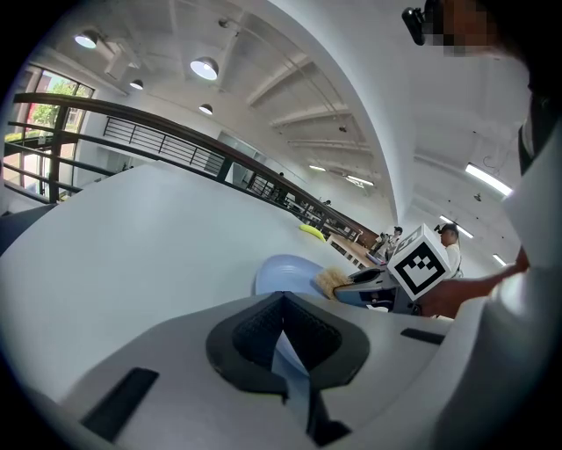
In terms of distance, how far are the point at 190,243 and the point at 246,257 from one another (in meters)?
0.107

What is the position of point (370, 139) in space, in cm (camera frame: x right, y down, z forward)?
(123.4, -119.7, 143.2)

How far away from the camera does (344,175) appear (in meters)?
5.028

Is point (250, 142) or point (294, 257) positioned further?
point (250, 142)

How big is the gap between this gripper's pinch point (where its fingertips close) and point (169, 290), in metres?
0.136

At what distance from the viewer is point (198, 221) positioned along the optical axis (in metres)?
0.278

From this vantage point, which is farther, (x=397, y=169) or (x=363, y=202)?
(x=363, y=202)

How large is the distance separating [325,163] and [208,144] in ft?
19.409

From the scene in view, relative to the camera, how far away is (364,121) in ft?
3.942

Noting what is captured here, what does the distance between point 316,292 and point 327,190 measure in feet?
20.346

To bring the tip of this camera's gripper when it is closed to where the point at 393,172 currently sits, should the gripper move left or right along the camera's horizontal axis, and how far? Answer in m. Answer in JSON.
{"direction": "right", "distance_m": 2.115}

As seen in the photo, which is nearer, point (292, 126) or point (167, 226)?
point (167, 226)

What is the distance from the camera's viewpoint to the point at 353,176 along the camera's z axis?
188.42 inches

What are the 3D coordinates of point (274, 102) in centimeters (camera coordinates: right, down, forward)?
(-22.0, -436.3, 367.1)

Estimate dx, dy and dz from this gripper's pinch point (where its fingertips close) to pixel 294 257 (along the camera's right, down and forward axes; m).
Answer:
(0.022, 0.013, 0.166)

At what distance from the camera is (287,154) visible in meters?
6.124

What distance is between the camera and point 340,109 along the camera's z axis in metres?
2.450

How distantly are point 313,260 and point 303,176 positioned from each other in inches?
256.43

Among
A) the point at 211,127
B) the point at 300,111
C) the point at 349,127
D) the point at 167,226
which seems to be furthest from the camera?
the point at 211,127

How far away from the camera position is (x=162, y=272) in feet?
0.417

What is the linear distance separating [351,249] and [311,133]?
4.858 metres

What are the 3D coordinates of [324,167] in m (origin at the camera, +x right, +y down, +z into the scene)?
(1.977, -2.644, 5.541)

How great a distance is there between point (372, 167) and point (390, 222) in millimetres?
2162

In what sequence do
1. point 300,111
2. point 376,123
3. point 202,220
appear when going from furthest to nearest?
1. point 300,111
2. point 376,123
3. point 202,220

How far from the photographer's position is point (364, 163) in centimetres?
395.4

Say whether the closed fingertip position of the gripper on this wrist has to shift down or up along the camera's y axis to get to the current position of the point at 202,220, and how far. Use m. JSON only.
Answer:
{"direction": "up", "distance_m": 0.067}

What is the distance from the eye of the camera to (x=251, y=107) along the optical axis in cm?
445.3
